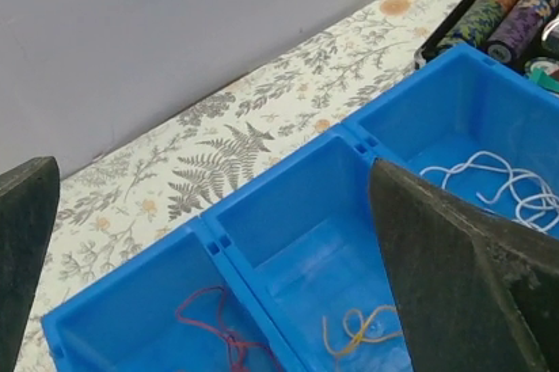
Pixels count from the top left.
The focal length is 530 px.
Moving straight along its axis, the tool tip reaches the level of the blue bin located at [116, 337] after 6.1 centimetres.
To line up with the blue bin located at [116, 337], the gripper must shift left.
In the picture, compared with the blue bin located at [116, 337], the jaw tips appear higher.
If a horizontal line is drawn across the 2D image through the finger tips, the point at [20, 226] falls below it.
